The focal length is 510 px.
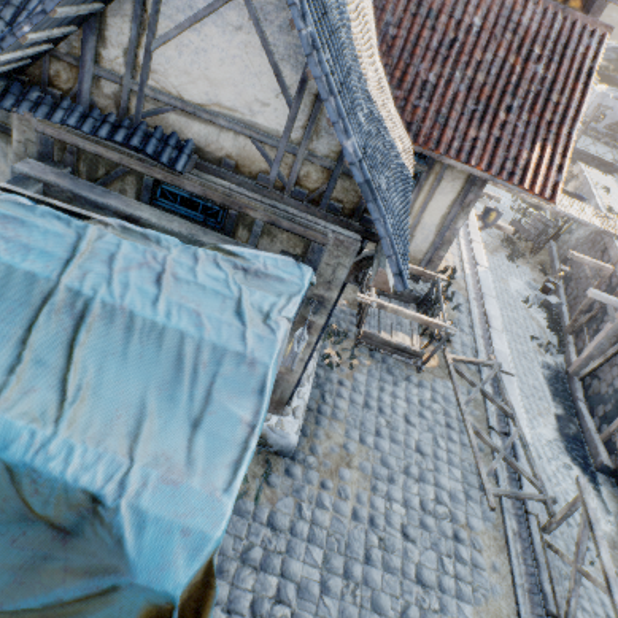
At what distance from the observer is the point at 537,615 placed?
6880 millimetres

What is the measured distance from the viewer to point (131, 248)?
4.66m

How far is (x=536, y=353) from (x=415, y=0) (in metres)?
12.9

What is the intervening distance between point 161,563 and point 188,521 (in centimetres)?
24

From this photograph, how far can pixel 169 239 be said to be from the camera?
16.3 ft

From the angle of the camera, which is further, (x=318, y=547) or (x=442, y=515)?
(x=442, y=515)

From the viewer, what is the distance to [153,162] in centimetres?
545

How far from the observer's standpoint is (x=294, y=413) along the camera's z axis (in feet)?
24.6

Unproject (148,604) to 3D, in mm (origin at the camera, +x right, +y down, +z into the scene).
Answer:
(-866, 1576, 2935)

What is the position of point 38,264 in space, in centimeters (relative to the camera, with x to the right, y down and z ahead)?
(-219, -38, 412)

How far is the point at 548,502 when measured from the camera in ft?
26.5

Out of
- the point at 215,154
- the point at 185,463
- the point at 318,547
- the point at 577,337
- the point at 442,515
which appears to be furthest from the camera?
the point at 577,337

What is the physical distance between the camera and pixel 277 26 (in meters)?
4.63

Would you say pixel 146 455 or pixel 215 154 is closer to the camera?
pixel 146 455

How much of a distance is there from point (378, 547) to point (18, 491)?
5026 mm

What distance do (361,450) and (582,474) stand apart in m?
8.25

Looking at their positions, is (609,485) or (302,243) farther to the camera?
(609,485)

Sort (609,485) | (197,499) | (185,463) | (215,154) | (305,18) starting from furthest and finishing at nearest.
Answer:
(609,485)
(215,154)
(305,18)
(185,463)
(197,499)

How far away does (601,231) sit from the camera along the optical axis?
20.1 meters

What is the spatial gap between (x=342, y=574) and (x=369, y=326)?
471 cm

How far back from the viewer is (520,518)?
26.1 ft

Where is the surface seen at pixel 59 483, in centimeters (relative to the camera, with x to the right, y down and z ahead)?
(-139, 96, 297)

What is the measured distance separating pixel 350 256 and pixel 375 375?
4116 mm
